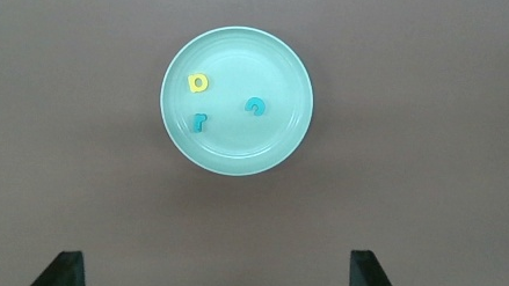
From the image, the width of the green plate at (237, 92) is estimated at 19.5 cm.
